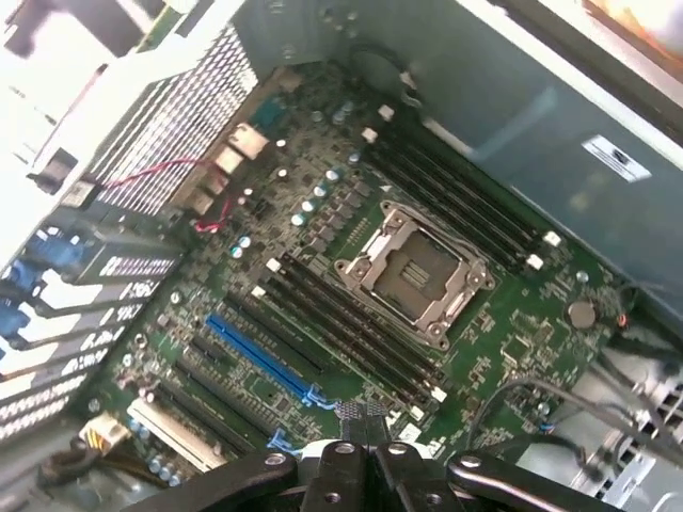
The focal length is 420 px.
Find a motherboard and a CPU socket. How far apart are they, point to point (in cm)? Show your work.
Motherboard: pixel (374, 272), depth: about 30.3 cm
CPU socket: pixel (413, 271), depth: about 31.0 cm
Offset in the image plane: about 3.0 cm
Depth offset = 31.0 - 30.3 = 0.7 cm
Distance = sqrt(offset in the image plane^2 + depth offset^2) = sqrt(3.0^2 + 0.7^2) = 3.1 cm
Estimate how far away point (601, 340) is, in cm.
30.9
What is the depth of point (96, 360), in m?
0.296
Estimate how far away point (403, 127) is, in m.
0.312
